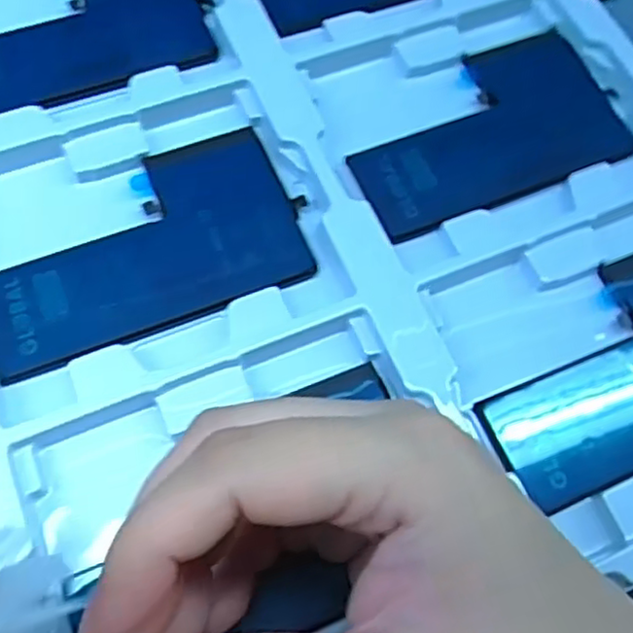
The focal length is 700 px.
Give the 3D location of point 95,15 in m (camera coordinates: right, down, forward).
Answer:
(-0.090, -0.122, 0.281)

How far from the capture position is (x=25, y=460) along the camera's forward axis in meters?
0.206

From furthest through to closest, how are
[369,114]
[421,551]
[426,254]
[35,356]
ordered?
[369,114] > [426,254] > [35,356] > [421,551]

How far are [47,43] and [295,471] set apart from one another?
0.736 feet

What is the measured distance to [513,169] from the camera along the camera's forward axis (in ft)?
0.862

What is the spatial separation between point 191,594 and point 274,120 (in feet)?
0.551

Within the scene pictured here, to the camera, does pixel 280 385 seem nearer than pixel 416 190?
Yes

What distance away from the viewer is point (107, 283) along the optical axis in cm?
23.3

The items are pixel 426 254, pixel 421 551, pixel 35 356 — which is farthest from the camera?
pixel 426 254

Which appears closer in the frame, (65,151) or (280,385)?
(280,385)

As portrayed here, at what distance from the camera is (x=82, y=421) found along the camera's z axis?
211 mm

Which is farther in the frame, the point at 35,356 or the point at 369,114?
the point at 369,114

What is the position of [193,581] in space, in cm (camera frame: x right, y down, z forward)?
(-2.9, 6.2, 16.4)

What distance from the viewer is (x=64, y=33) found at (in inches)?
10.94

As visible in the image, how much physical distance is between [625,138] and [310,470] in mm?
214

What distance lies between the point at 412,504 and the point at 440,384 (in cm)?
8.9

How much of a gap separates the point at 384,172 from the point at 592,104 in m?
0.097

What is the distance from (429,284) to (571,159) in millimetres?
83

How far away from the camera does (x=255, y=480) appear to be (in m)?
0.132

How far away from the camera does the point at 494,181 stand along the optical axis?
0.259 meters

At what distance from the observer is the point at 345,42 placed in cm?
27.7

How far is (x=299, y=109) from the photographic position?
0.260m

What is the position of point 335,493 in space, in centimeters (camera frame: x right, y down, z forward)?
(0.4, 3.3, 13.2)
